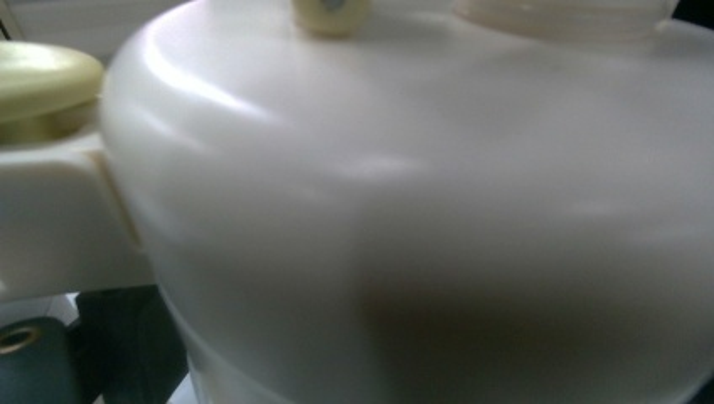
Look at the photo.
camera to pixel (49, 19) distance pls I'd say 104.8 centimeters.
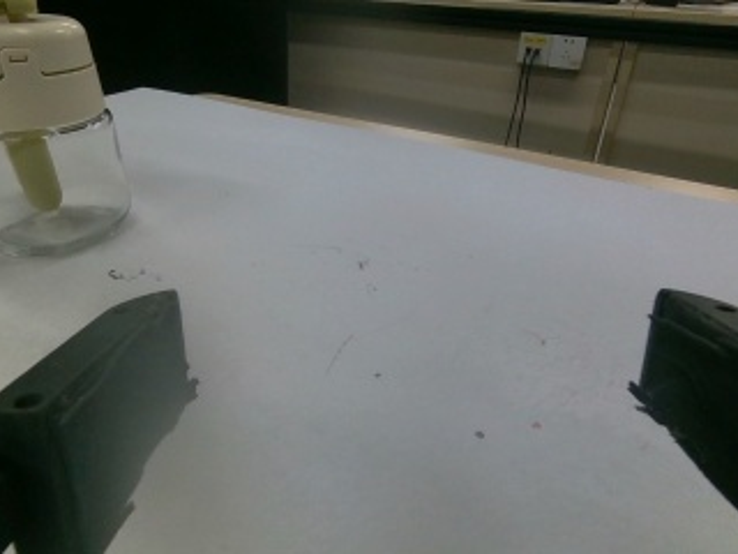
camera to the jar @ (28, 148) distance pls I'd say 24.9 centimeters.
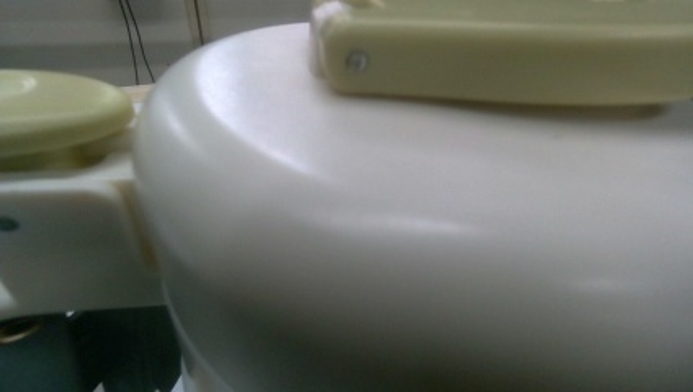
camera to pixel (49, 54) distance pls I'd say 105.6 centimeters.
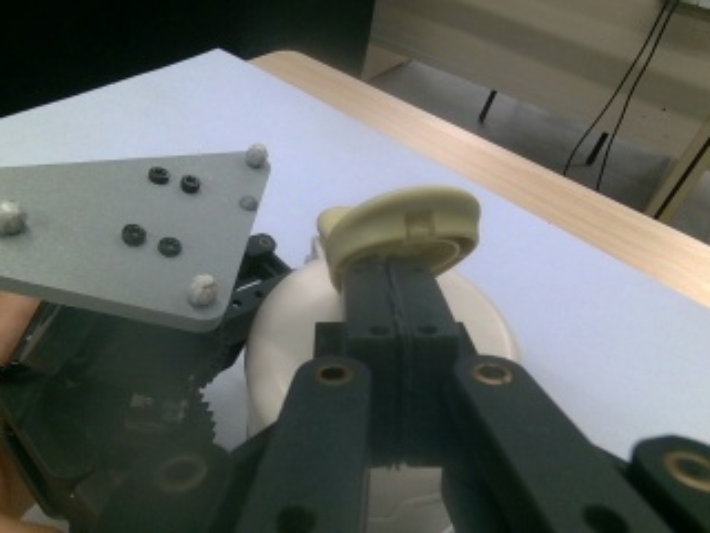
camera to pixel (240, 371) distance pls I'd say 25.2 centimeters.
